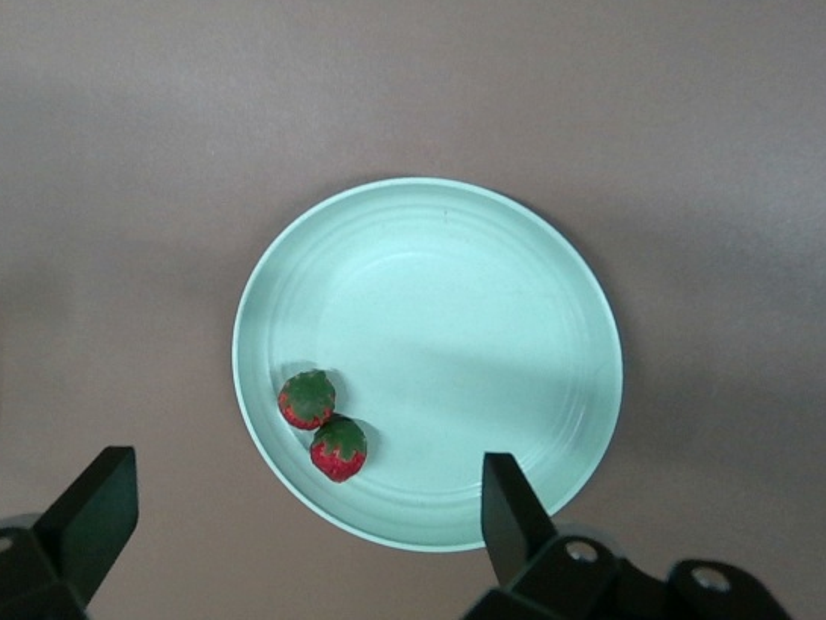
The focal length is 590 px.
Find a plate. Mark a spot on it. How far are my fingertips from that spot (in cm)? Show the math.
Where the fingertips would meet: pixel (310, 484), depth ~ 16.4 cm
Plate: pixel (464, 317), depth ~ 31.1 cm
Ahead = object depth - fingertip depth = 31.1 - 16.4 = 14.7 cm
Right of the fingertips ~ 7.2 cm
Down from the fingertips ~ -3.3 cm
Distance = sqrt(ahead**2 + right**2 + down**2) = sqrt(14.7**2 + 7.2**2 + (-3.3)**2) = 16.7 cm
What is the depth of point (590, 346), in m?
0.288
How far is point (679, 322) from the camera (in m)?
0.293
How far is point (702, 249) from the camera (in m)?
0.286
